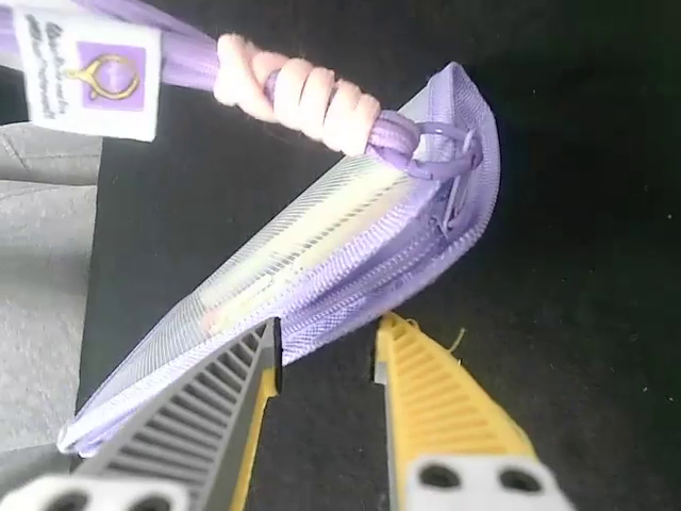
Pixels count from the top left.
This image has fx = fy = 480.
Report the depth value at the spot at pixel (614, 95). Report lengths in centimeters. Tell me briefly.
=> Close to 20.2 cm.
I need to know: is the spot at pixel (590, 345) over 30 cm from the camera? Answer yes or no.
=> no
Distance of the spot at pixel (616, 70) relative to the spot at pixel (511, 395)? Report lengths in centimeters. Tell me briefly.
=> Just about 15.4 cm.
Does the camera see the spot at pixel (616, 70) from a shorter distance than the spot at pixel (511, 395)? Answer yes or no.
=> yes
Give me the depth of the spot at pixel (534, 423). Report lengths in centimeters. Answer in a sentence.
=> The depth is 22.8 cm.
